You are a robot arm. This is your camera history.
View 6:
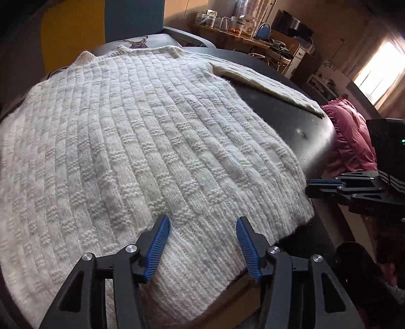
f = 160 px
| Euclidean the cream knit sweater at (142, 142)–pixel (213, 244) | 12 cm |
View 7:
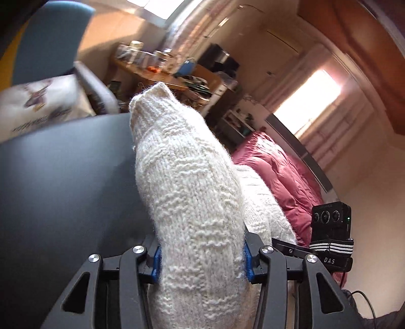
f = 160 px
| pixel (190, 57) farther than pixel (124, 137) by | 100 cm |
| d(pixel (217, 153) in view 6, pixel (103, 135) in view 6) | 13 cm |
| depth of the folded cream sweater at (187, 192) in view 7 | 9 cm |
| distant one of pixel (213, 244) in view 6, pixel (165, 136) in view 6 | pixel (165, 136) in view 6 |
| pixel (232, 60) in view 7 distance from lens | 188 cm |
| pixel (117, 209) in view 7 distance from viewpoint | 24 cm |
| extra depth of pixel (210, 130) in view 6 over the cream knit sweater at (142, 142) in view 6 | 3 cm |
